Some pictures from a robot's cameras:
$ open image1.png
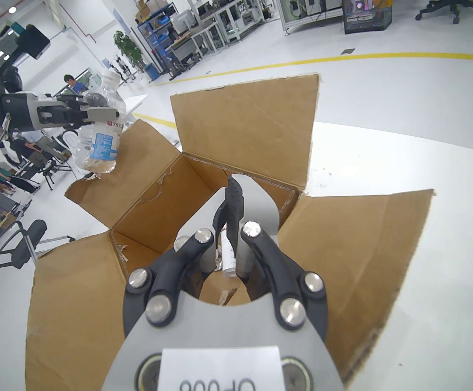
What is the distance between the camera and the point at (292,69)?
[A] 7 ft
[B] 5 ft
[A]

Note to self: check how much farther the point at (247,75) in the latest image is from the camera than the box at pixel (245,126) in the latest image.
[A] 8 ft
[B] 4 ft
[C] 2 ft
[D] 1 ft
[A]

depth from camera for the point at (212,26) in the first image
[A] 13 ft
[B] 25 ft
[A]

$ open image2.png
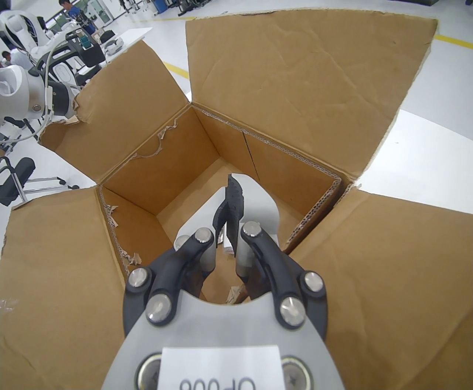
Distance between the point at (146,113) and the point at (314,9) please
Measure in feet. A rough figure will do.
1 ft.

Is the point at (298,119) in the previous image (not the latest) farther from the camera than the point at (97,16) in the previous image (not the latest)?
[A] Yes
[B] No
[B]

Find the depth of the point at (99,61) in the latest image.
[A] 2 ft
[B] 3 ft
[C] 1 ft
[C]

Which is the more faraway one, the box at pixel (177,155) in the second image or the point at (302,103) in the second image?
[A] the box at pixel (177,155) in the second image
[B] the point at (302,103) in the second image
[A]

